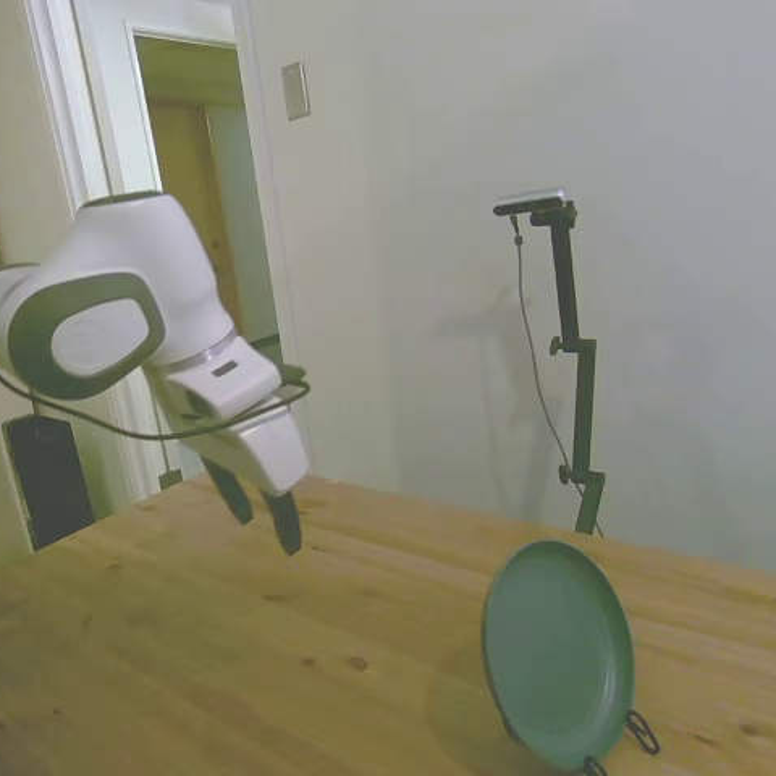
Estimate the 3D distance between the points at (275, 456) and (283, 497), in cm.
7.9
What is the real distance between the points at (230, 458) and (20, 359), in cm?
20.1
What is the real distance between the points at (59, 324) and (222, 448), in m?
0.196
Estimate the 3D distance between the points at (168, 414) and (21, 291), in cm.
21.8
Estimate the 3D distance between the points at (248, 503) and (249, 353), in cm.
20.7
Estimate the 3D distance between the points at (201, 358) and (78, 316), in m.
0.111
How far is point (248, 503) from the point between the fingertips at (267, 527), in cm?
4.2
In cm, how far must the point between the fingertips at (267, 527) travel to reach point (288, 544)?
4.9
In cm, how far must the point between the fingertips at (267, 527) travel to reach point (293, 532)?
5.2
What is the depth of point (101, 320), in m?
0.459
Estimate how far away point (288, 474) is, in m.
0.534
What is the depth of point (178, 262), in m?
0.501
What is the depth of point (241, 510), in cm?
68.3
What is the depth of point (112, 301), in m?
0.460
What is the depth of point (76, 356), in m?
0.455
